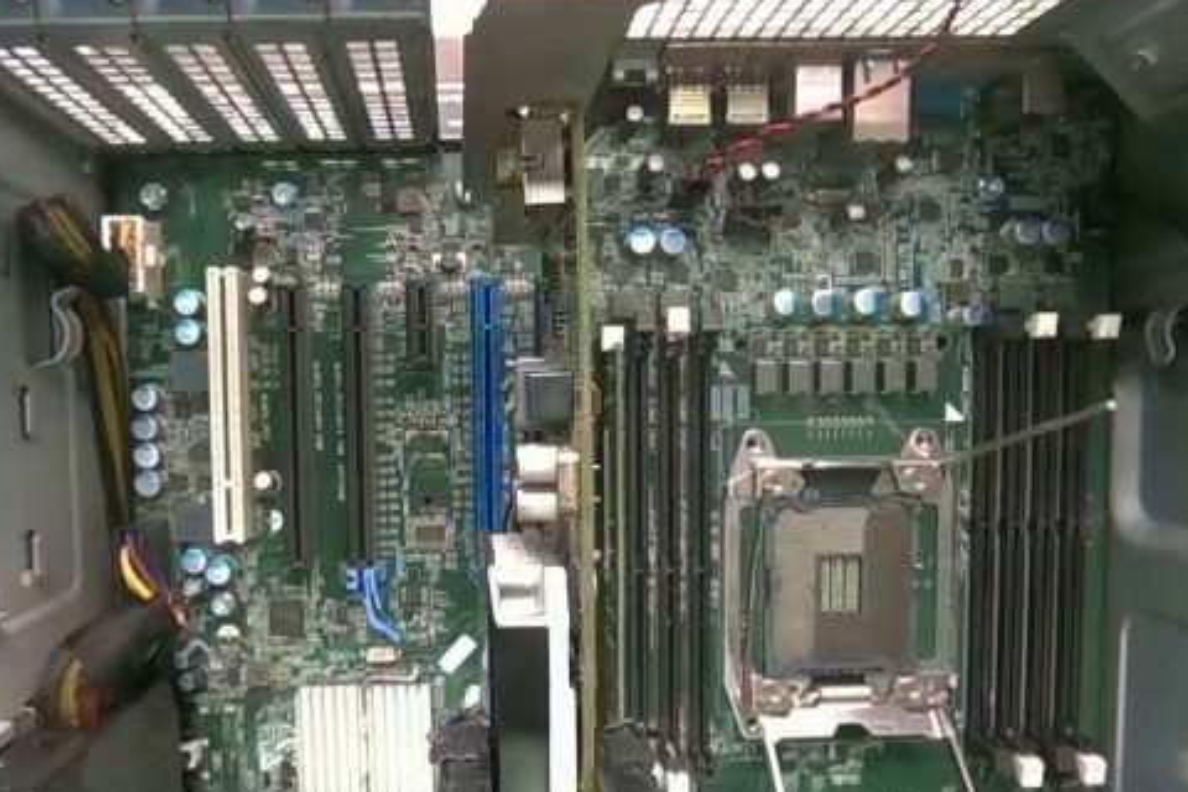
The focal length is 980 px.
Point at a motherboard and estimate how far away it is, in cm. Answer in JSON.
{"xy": [840, 622], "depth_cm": 32.2}
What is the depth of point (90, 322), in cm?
28.8
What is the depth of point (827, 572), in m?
0.323
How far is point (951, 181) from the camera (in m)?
0.316
